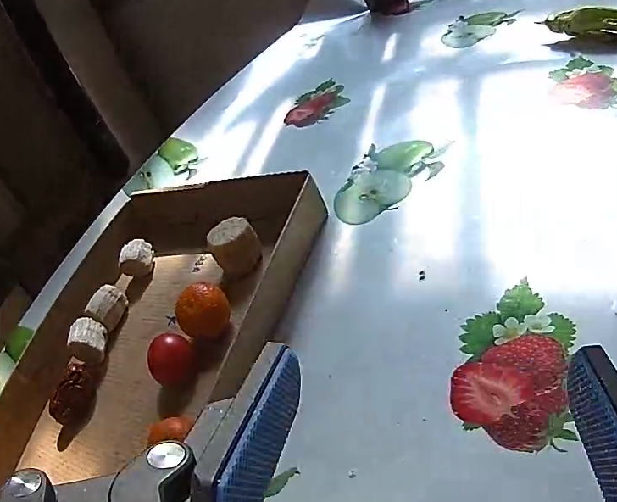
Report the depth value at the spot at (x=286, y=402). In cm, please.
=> about 11.3 cm
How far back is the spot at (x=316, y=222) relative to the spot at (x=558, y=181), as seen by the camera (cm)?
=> about 6.3 cm
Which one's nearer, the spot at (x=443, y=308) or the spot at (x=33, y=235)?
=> the spot at (x=443, y=308)
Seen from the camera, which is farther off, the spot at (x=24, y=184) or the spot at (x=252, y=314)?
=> the spot at (x=24, y=184)
